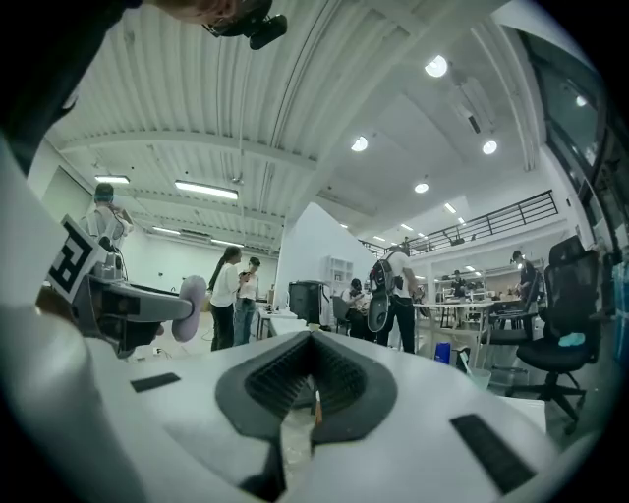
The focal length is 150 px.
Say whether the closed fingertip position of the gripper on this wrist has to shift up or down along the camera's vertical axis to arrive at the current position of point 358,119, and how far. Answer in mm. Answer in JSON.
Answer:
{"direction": "up", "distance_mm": 1255}

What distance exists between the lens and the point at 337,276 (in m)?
3.932

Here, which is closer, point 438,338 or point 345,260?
point 438,338

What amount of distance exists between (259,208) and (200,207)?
1.337m

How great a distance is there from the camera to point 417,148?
11.533 feet

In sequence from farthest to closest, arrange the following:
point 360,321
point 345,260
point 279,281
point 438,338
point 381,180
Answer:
point 381,180 > point 345,260 > point 279,281 > point 360,321 > point 438,338

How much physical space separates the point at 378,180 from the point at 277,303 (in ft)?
18.028

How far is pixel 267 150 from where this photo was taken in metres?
1.542

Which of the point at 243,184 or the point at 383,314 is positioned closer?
the point at 383,314

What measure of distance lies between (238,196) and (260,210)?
0.970 m

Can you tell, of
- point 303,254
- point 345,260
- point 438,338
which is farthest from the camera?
point 345,260

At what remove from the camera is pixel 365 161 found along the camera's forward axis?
172.62 inches

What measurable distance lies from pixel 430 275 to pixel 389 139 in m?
4.864

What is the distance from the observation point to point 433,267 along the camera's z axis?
481.0 cm

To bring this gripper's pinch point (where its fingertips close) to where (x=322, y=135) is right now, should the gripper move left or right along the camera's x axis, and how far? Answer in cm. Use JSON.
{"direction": "right", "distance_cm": 9.6}

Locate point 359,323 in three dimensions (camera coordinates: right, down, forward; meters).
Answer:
(0.686, 1.064, 2.130)

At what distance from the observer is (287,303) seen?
263.1 cm

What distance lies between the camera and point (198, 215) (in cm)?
330.2

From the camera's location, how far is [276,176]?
6.829 feet

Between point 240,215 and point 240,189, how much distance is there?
816 millimetres

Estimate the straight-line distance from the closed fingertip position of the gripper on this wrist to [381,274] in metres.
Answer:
1.662

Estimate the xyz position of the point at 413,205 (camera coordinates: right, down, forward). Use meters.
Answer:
(4.478, -2.251, 5.856)

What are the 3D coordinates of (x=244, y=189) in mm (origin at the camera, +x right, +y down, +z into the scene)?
(-1258, -1178, 2368)

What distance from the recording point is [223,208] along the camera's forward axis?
2858mm

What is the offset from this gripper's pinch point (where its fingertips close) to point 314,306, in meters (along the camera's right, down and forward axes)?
(0.008, 0.806, 2.316)

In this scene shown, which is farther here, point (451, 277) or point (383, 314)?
point (451, 277)

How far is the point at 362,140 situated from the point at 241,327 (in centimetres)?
488.1
